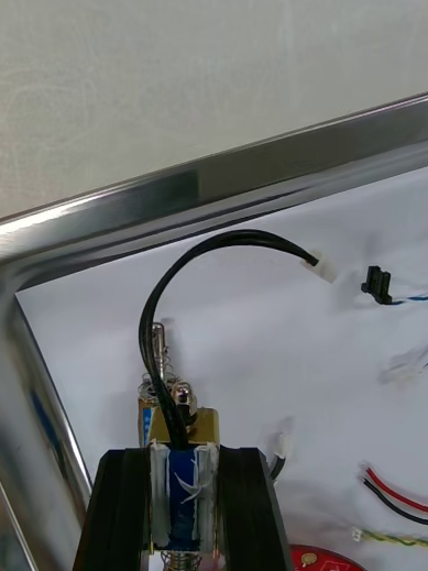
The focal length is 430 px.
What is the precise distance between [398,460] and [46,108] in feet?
0.61

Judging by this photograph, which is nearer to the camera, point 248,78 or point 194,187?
point 194,187

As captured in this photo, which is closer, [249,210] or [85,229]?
[85,229]

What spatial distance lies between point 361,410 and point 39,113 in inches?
6.27

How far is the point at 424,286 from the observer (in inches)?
6.50

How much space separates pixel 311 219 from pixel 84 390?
10.2 cm

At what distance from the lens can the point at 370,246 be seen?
15.9 centimetres

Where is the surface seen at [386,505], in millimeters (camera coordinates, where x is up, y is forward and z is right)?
(-89, 184, 69)

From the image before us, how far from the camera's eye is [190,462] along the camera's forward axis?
9.7 centimetres

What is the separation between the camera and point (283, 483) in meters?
0.18

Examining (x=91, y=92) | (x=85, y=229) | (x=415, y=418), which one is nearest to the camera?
(x=85, y=229)

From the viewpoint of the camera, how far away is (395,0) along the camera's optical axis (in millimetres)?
143

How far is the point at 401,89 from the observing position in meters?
0.15

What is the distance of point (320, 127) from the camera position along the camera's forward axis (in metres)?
0.12

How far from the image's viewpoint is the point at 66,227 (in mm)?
115

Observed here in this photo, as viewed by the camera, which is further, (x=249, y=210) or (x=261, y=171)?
(x=249, y=210)

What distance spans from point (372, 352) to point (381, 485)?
5.7cm

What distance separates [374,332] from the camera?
166mm

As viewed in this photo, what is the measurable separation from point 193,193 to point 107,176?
0.137 feet

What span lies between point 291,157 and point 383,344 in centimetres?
8.7

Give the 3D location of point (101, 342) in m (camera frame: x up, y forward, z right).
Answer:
(-0.020, 0.153, -0.040)

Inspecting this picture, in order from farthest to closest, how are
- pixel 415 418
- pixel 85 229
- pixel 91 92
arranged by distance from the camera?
pixel 415 418
pixel 91 92
pixel 85 229

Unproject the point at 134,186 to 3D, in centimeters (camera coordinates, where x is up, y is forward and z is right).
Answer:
(2.7, 11.4, -2.1)
